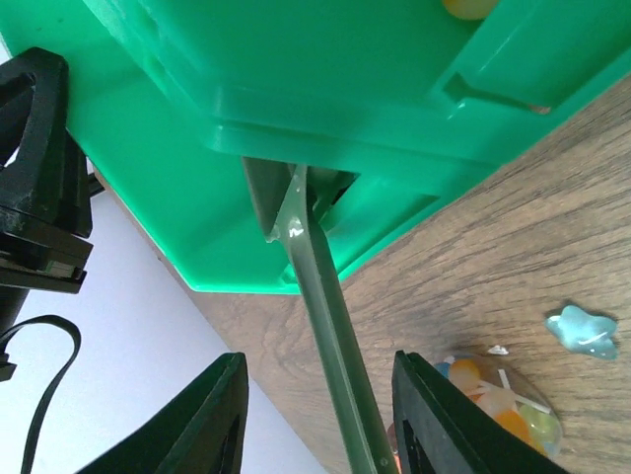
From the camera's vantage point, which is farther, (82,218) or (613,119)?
(82,218)

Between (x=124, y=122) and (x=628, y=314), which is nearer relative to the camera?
(x=628, y=314)

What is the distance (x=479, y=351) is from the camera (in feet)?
0.587

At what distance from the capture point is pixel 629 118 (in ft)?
0.298

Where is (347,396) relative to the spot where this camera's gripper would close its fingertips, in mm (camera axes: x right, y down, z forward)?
(7, 6, 3)

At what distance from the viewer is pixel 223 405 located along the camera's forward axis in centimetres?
7.2

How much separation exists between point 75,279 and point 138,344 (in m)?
0.502

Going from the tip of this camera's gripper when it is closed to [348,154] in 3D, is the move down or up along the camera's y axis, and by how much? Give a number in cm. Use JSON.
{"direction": "up", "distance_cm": 5.0}

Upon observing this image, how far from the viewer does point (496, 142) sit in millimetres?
73

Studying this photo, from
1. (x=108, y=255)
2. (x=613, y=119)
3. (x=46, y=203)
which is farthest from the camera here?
(x=108, y=255)

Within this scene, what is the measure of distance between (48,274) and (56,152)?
0.055 metres

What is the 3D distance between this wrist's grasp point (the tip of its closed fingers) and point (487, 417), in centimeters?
4.2

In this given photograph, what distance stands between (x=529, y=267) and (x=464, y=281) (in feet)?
0.102

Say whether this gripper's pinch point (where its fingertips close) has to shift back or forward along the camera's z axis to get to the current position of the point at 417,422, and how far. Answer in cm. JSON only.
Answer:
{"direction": "back", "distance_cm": 2.2}

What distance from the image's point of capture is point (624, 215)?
0.338 feet

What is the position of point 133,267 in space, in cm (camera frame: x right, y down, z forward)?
(-32.0, 5.4, 68.1)

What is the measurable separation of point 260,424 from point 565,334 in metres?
0.636

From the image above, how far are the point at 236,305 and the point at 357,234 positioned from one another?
0.352 meters

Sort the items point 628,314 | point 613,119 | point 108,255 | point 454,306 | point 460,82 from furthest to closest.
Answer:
point 108,255, point 454,306, point 628,314, point 613,119, point 460,82

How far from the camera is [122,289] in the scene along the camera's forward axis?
2.175 feet

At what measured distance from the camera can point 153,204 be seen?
170 millimetres

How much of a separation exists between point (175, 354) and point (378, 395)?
0.468 m

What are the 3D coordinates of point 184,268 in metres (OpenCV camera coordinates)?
(-0.056, 0.014, 0.167)

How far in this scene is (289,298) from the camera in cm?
31.7

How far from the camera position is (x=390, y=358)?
0.247 meters

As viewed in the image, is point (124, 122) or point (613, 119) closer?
point (613, 119)

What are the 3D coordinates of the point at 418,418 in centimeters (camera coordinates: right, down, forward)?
(2.0, 3.4, 7.3)
